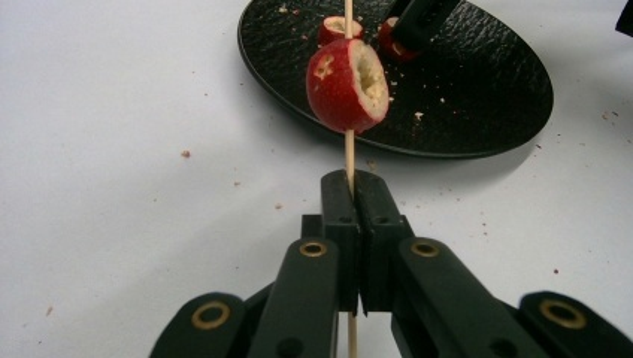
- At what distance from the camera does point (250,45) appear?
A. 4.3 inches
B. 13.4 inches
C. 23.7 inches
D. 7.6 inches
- D
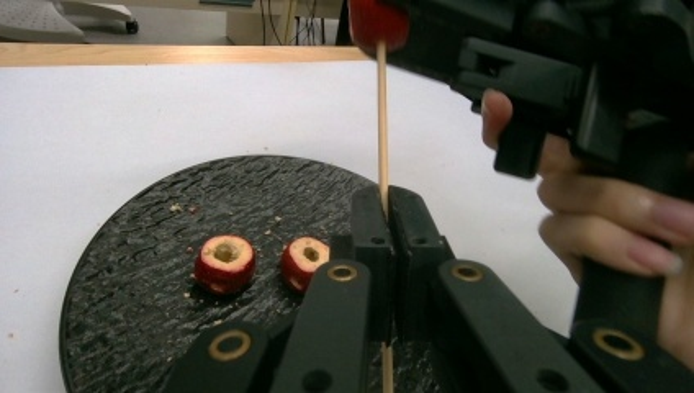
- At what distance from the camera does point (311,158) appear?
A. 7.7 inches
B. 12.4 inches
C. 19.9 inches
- B
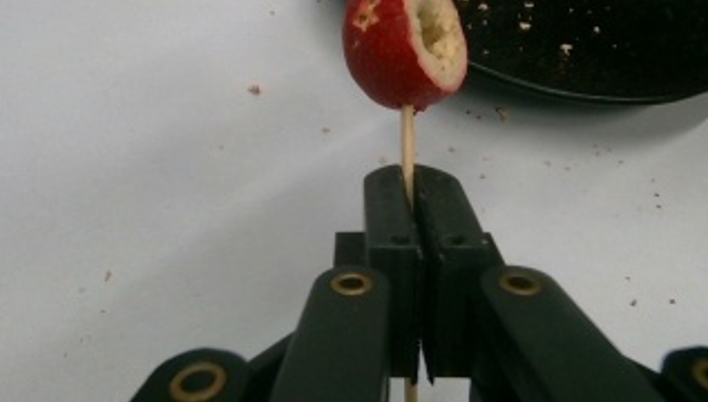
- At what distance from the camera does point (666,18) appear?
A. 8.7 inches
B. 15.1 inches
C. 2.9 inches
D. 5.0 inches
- A
